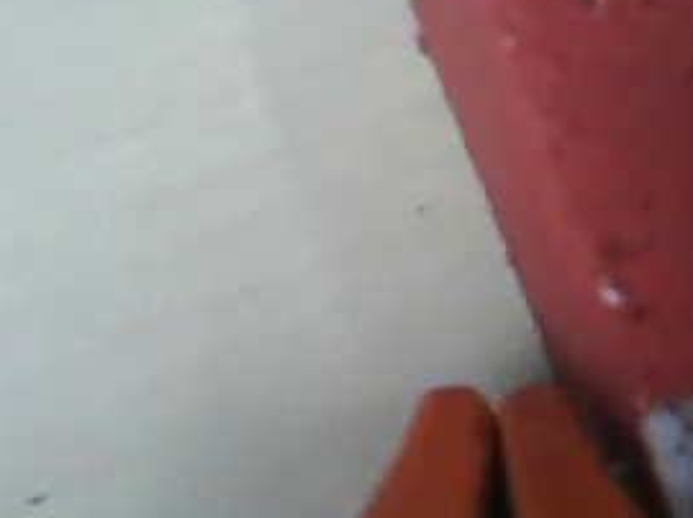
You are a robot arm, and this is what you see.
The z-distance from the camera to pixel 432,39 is 13.7 cm.
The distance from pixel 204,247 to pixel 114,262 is 1.0 cm.
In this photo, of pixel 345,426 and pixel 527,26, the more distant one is pixel 345,426.
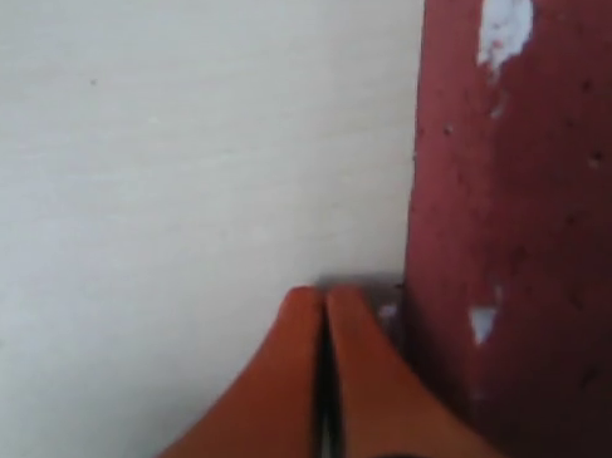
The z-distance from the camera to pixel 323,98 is 13.0 cm.
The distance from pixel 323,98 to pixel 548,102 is 5.5 cm.
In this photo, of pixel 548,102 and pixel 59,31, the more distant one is pixel 59,31.
